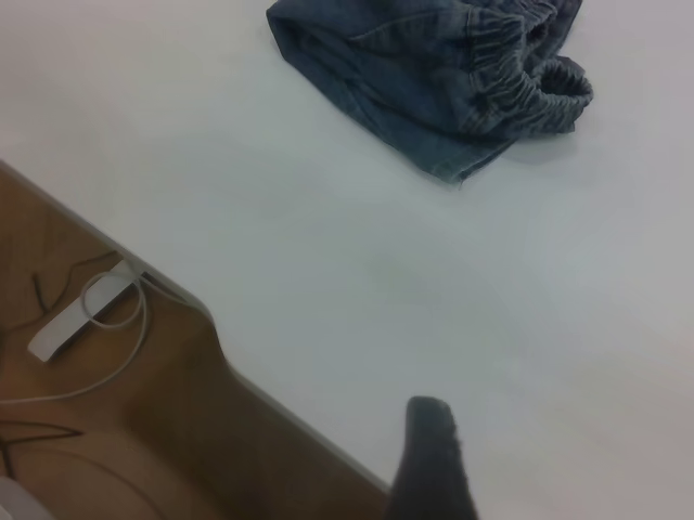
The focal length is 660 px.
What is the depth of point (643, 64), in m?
0.61
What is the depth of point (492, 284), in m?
0.48
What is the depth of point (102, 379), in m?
1.33
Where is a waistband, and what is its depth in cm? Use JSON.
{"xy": [530, 77], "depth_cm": 49.1}
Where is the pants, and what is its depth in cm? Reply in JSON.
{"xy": [423, 77], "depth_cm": 54.2}
